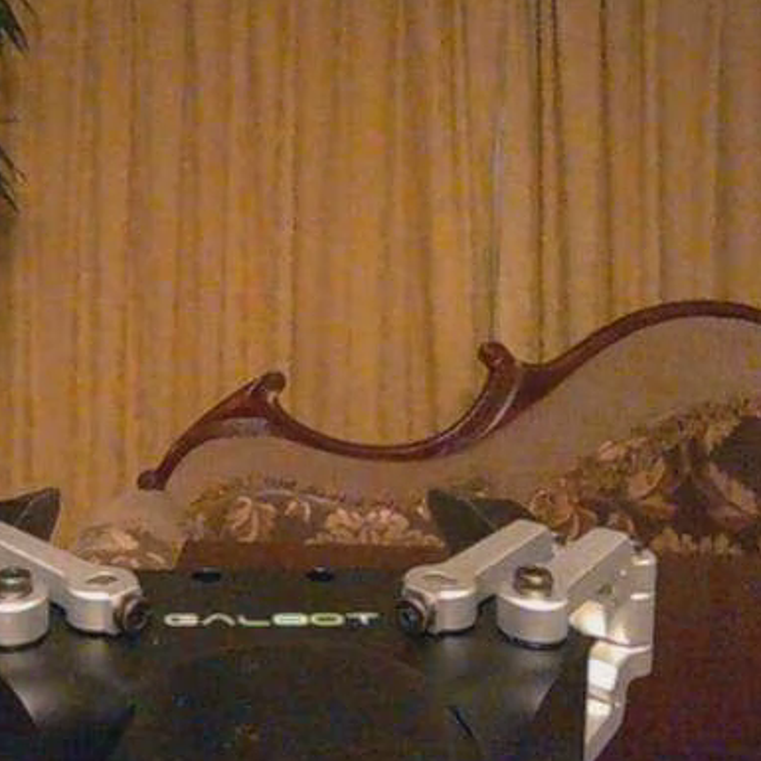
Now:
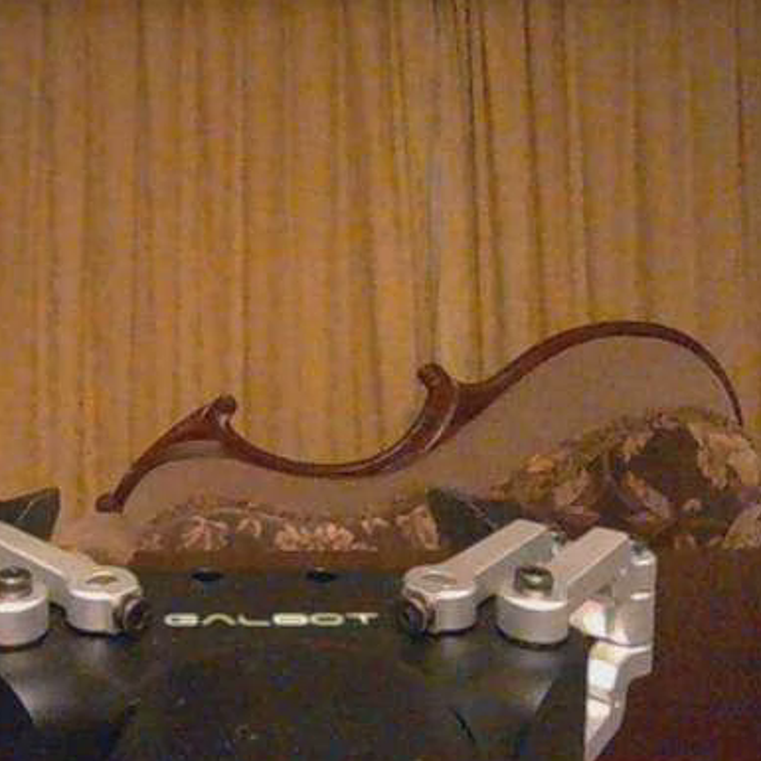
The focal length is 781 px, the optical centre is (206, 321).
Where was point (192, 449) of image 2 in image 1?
[238, 427]
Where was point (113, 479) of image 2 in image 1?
[156, 456]
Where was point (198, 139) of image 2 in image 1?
[248, 103]
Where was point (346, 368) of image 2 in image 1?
[399, 345]
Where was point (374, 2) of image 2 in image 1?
out of view
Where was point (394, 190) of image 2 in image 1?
[454, 159]
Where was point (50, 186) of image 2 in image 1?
[93, 152]
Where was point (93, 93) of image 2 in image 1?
[139, 55]
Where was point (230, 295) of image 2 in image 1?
[278, 267]
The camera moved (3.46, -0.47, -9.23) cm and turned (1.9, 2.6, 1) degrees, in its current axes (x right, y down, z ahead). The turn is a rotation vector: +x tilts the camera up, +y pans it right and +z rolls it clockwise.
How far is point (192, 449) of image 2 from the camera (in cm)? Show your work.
Match in image 1: (238, 427)
Lens distortion: small
Corrected for the turn = (238, 427) rotated by (-1.9, -2.6, -1) degrees = (205, 453)
Disparity in x = 205 − 192 = 13 px
Pixels from centre = 205 − 206 = -1 px
Depth = (focal length × move right − pixels from centre × move ahead) ÷ disparity = (781 × 3.46 − (-1) × (-9.23)) ÷ 13 = (2702.26 − 9.23) ÷ 13 = 2693.03 ÷ 13 = 207.2 cm
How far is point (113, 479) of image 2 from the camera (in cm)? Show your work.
Match in image 1: (156, 456)
Lens distortion: small
Corrected for the turn = (156, 456) rotated by (-1.9, -2.6, -1) degrees = (122, 485)
Disparity in x = 122 − 113 = 9 px, too small to triangulate
Estimated depth ≈ 260.4 cm
